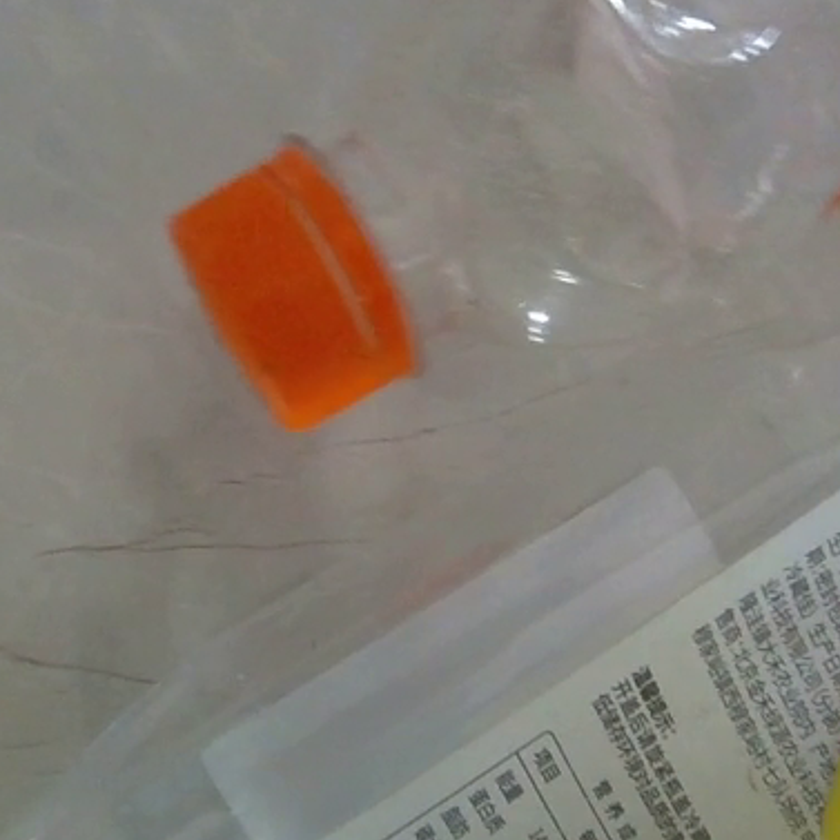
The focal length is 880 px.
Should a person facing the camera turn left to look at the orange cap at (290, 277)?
no

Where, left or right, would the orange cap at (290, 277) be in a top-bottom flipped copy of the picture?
left

